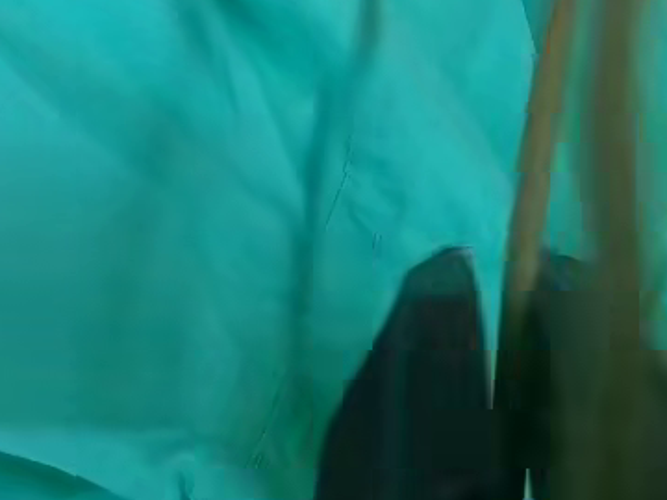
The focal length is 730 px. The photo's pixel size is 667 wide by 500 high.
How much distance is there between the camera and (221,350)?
14.3 centimetres

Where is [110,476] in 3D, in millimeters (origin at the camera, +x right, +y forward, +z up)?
(-33, 116, -34)

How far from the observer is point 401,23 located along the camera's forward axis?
169 millimetres

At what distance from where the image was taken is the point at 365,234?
15.6cm

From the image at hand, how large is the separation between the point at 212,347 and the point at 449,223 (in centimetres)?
5.4

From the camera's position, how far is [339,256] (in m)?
0.154

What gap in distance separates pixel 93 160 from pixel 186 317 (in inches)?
1.54

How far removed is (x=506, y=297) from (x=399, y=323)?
0.051ft

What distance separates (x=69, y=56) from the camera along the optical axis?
0.164 meters

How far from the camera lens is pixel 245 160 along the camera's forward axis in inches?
6.35

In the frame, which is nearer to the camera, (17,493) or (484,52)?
(17,493)

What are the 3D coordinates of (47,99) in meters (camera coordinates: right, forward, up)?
(-0.059, 0.159, 0.032)

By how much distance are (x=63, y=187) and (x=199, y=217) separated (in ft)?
0.087

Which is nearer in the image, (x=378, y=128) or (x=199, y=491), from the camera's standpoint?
(x=199, y=491)

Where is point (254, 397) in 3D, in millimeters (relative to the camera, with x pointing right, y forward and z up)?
(-14, 139, -27)

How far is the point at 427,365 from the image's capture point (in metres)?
0.073

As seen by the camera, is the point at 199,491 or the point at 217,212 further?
the point at 217,212

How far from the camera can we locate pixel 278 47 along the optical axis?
0.563 feet

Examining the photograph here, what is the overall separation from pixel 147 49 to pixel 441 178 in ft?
0.237

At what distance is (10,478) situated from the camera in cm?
12.3

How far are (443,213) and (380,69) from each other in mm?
36
